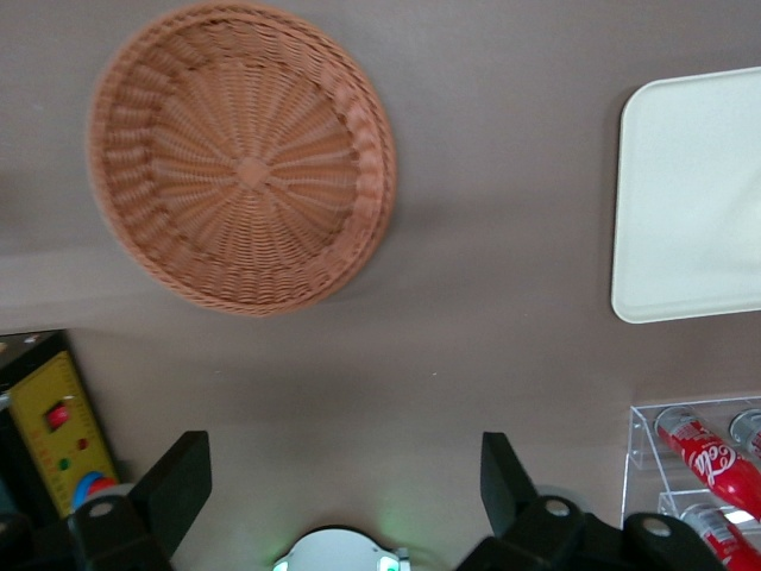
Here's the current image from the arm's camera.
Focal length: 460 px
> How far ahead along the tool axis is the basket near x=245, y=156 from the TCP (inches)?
13.6 inches.
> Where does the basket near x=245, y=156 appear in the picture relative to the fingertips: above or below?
Above.
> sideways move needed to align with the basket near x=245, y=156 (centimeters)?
Left 13.0 centimeters.
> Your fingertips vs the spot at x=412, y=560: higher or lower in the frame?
Higher.
